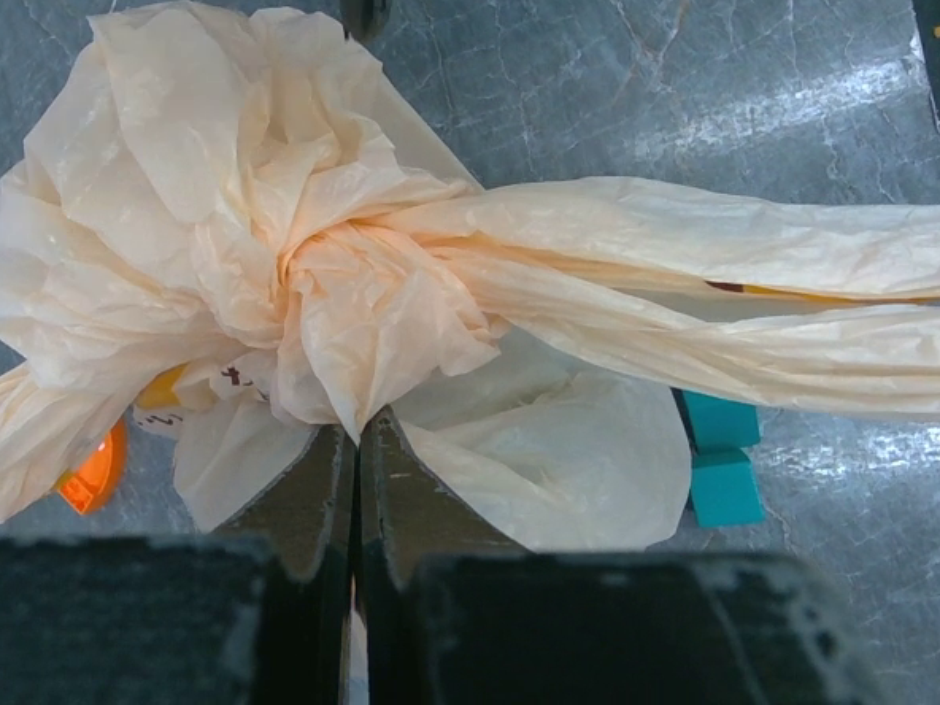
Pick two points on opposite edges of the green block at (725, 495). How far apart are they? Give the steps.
Real size: about 3.1 cm
Edges: (719, 449), (730, 525)
Size in pixels = sqrt((730 - 719)^2 + (525 - 449)^2) = 77 px
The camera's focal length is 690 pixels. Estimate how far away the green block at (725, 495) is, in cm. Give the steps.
Depth = focal length * real size / size in pixels = 690 * 3.1 / 77 = 27.8 cm
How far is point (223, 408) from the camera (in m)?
0.169
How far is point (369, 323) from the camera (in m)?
0.121
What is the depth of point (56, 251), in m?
0.144
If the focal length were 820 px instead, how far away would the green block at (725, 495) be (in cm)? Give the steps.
Depth = focal length * real size / size in pixels = 820 * 3.1 / 77 = 33.0 cm
